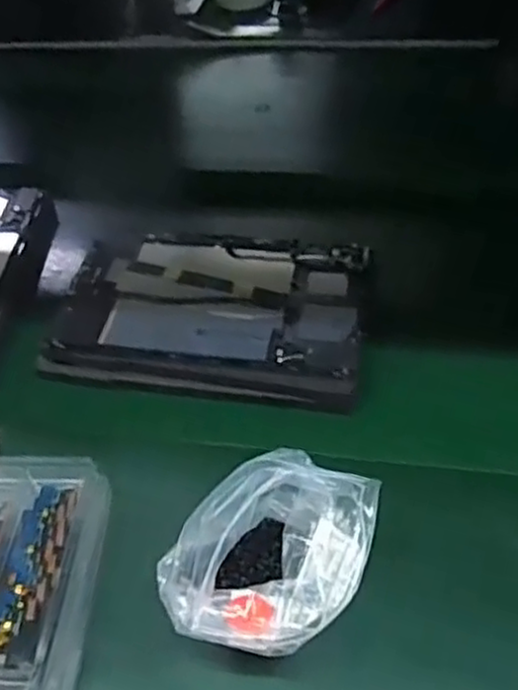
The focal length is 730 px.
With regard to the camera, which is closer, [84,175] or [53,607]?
[53,607]

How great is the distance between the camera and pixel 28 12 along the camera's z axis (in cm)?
97.9

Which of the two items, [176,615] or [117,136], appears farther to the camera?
[117,136]

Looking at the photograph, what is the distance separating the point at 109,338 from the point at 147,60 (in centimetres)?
58.8

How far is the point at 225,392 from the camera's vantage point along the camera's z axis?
1.772ft

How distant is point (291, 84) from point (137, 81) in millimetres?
215

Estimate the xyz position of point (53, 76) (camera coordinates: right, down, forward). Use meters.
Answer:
(-0.291, -0.381, 1.023)

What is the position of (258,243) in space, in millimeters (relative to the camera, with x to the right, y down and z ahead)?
(-1, -87, 632)

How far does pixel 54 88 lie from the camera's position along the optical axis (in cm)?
103.3

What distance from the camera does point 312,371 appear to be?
53.2 cm

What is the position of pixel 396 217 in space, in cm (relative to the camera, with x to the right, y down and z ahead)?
(13.3, -12.4, 72.5)

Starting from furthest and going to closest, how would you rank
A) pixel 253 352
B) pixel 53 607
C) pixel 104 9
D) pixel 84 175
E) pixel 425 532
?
pixel 84 175 > pixel 104 9 > pixel 253 352 > pixel 425 532 > pixel 53 607

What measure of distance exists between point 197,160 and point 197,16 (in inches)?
7.55

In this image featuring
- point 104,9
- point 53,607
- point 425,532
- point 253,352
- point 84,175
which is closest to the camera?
point 53,607

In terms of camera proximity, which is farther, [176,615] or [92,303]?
[92,303]

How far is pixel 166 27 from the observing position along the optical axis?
0.968m

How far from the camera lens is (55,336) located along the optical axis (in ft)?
1.863

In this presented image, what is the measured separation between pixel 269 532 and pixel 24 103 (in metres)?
0.837

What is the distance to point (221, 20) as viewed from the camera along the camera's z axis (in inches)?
40.50

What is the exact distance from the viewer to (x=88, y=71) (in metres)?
1.015

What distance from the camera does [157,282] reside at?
600mm

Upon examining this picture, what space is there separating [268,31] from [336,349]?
660 mm

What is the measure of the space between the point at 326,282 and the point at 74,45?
2.054ft
